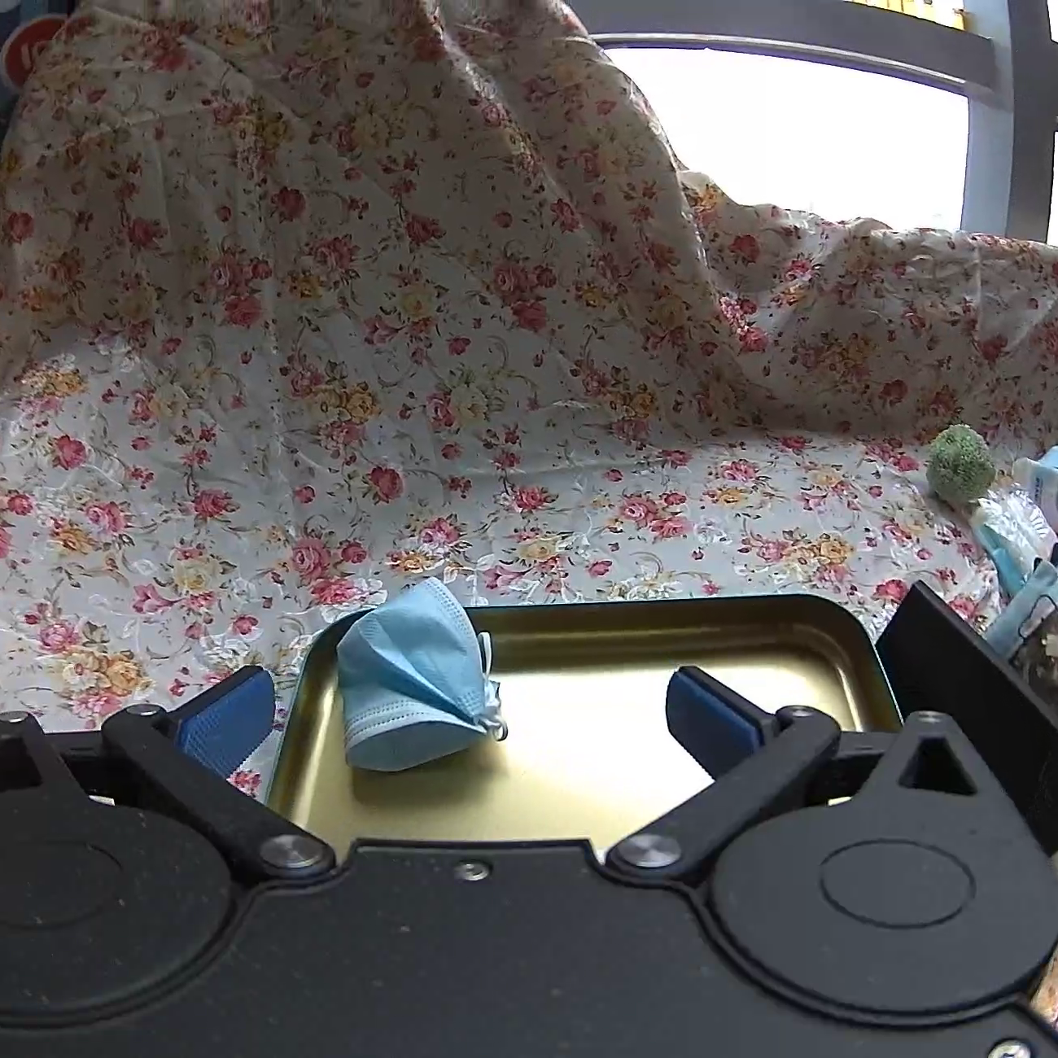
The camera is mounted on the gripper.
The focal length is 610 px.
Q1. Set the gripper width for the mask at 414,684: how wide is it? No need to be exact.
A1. 7 cm

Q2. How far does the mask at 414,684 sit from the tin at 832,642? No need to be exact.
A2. 23 cm

